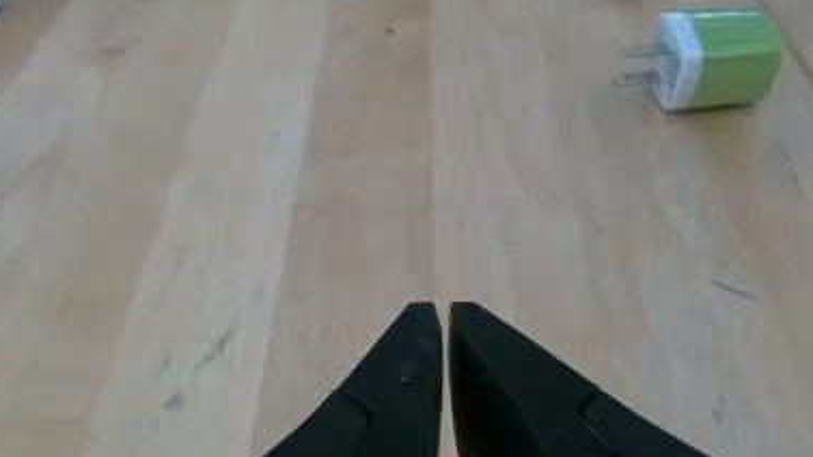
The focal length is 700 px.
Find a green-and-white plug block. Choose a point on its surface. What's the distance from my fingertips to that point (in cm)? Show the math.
Where the fingertips would meet: at (436, 326), depth ≈ 11.0 cm
Green-and-white plug block: at (712, 57), depth ≈ 22.6 cm
Ahead = object depth - fingertip depth = 22.6 - 11.0 = 11.6 cm
Right of the fingertips ≈ 10.0 cm
Down from the fingertips ≈ -6.7 cm
Distance = sqrt(ahead^2 + right^2 + down^2) = sqrt(11.6^2 + 10.0^2 + (-6.7)^2) = 16.7 cm
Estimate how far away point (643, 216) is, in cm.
21.5
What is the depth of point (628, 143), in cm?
23.9
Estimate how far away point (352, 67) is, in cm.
28.8
